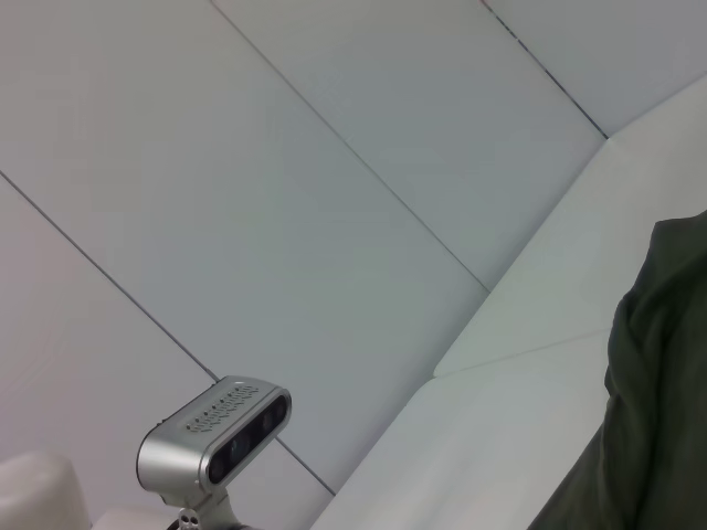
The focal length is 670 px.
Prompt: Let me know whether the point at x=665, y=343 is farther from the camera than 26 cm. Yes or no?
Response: yes

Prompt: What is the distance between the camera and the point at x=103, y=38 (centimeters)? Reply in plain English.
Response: Close to 85.7 cm.

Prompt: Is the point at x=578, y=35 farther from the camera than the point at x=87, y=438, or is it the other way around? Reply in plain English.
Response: That would be the point at x=578, y=35.

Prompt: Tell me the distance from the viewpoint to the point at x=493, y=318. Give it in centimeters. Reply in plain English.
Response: About 91.4 cm from the camera.

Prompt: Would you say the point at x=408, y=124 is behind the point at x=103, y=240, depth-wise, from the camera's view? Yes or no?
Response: yes

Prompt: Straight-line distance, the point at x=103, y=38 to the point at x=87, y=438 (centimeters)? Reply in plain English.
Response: 49.5 cm

